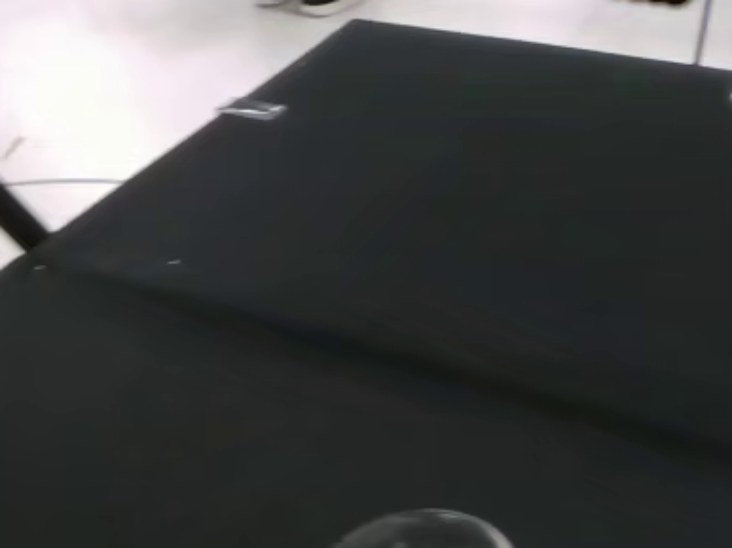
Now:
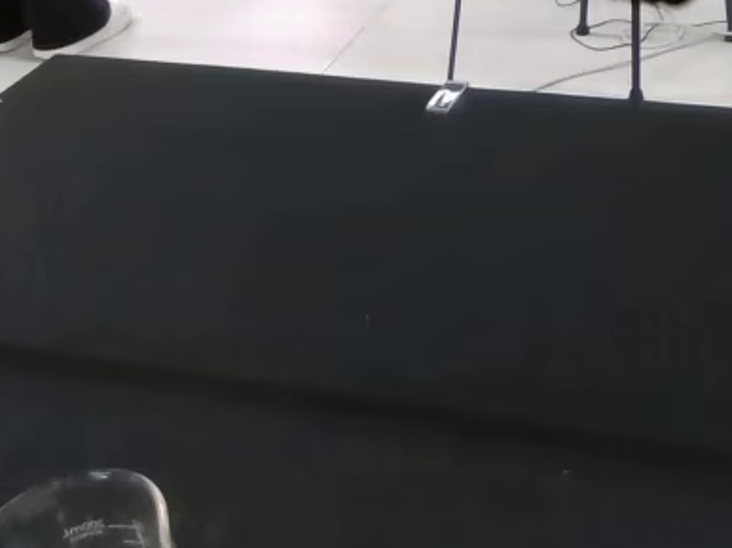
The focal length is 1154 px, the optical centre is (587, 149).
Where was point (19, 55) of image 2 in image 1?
[288, 9]
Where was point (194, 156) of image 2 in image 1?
[492, 136]
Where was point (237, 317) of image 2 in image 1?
[544, 320]
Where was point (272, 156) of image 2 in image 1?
[570, 142]
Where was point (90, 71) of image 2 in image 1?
[386, 39]
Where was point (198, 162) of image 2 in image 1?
[495, 143]
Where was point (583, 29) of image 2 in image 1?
out of view
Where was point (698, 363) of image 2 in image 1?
out of view
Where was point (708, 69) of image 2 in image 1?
out of view
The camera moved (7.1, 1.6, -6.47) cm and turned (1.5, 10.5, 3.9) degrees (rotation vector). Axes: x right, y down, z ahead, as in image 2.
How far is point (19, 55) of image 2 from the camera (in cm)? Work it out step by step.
Match in image 1: (288, 9)
Lens distortion: too large to triangulate
Estimated depth ≈ 272.1 cm
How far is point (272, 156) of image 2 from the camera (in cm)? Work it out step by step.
Match in image 1: (570, 142)
Lens distortion: small
Without the rotation = (570, 142) rotated by (-1.5, -10.5, -3.9) degrees = (356, 181)
Parallax in x = 356 − 272 = 84 px
Pixels from centre = 356 − 587 = -231 px
Depth = (focal length × move right − pixels from centre × move ahead) / parallax = (1154 × 7.1 − (-231) × (-6.47)) / 84 = (8193.4 − 1494.57) / 84 = 6698.83 / 84 = 79.7 cm
